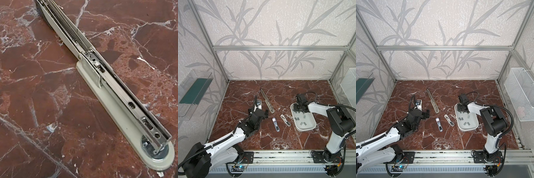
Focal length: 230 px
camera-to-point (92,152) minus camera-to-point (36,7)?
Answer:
-96 mm
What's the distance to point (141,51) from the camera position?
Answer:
338 mm
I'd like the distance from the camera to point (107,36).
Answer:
349 mm
